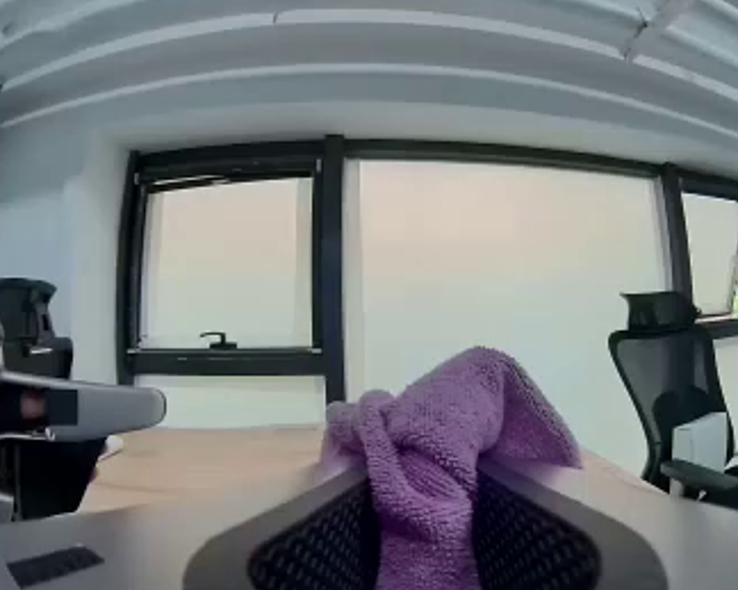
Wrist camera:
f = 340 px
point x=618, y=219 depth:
1.4 meters
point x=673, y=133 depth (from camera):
1.1 meters
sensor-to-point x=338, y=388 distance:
1.3 meters
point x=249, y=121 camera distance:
1.2 meters
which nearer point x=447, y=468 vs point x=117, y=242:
point x=447, y=468
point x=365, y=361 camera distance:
1.4 meters
